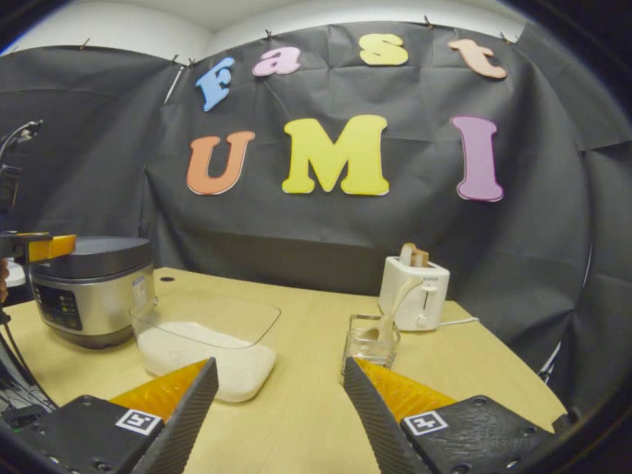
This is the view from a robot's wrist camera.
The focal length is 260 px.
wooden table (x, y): (x=298, y=434)
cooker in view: Yes.
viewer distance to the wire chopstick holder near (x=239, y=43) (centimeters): No wire chopstick holder in view.
